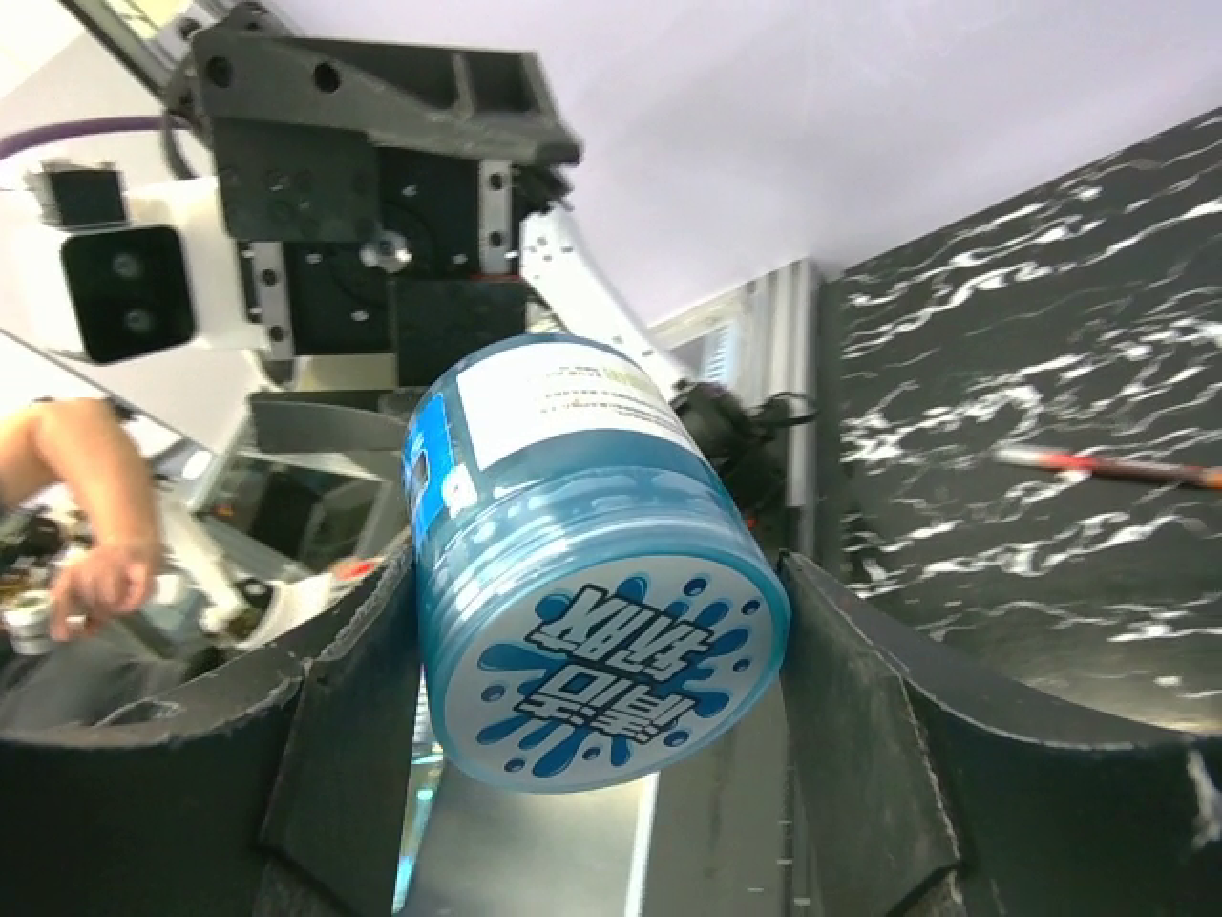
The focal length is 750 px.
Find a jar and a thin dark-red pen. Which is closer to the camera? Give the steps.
Jar: at (592, 574), depth ~ 10.9 cm
Thin dark-red pen: at (1108, 465), depth ~ 50.7 cm
Depths: 10.9 < 50.7
Closer to the camera: jar
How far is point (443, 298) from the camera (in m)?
0.268
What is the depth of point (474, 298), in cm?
27.1
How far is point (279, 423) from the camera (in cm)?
26.1
